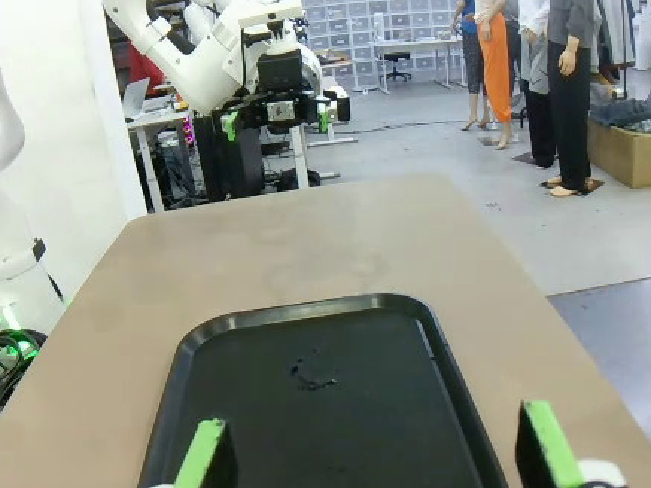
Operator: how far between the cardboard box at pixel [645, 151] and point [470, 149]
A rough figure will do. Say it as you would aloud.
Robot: one hundred fifty-seven centimetres
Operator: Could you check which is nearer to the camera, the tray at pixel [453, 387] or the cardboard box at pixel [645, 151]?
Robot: the tray
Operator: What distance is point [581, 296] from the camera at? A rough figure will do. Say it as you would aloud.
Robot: two hundred twenty-two centimetres
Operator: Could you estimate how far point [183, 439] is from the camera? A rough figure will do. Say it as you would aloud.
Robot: forty-two centimetres
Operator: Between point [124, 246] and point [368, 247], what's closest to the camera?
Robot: point [368, 247]
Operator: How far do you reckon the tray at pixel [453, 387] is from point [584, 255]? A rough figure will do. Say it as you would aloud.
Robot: two hundred forty-five centimetres
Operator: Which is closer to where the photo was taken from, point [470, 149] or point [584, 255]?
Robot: point [584, 255]
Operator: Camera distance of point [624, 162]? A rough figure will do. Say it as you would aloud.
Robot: three hundred twenty-nine centimetres
